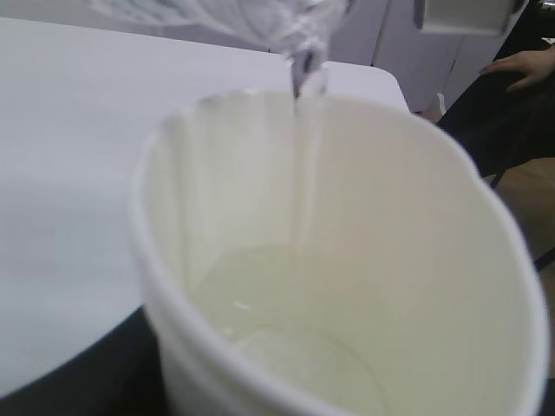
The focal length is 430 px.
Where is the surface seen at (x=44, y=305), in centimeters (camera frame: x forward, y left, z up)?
(21.7, 11.7, -5.6)

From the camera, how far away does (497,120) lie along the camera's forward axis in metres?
0.958

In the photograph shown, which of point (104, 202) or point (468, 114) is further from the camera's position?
point (468, 114)

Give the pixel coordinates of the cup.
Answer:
[347, 261]

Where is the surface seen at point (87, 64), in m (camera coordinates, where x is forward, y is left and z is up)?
(0.432, 0.191, 0.130)

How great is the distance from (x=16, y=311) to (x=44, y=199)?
0.086 meters

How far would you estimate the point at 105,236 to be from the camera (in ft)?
0.845

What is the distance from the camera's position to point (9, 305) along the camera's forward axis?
0.214 m

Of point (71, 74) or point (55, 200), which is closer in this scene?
point (55, 200)

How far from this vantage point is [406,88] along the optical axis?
1.326 m

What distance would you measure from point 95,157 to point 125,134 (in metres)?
0.037

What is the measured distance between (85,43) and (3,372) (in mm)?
383

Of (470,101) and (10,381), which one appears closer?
(10,381)

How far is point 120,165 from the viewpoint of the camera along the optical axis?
1.029 feet

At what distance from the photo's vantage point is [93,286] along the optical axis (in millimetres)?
229

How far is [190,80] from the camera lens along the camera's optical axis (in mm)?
436

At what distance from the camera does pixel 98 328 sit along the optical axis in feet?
0.691

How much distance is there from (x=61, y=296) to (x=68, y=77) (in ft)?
0.856
